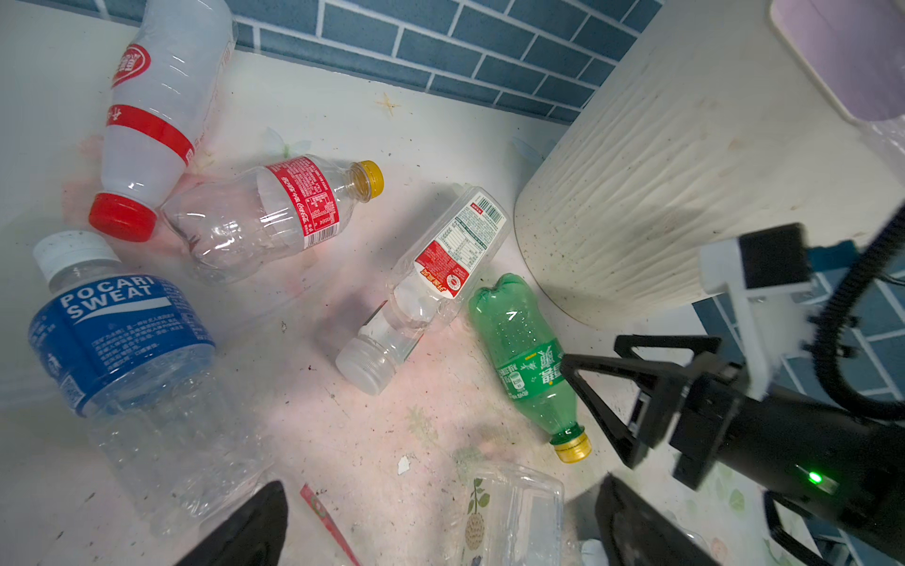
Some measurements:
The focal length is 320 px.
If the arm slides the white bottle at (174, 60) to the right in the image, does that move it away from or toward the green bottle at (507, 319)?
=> toward
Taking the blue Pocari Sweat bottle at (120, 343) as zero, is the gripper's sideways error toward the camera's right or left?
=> right
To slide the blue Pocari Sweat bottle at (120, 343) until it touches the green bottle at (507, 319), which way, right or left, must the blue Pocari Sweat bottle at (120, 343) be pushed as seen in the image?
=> right
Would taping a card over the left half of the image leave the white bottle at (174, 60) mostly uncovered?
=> no
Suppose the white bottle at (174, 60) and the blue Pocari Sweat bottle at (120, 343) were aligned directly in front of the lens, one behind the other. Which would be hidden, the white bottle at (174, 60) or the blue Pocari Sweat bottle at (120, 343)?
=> the white bottle
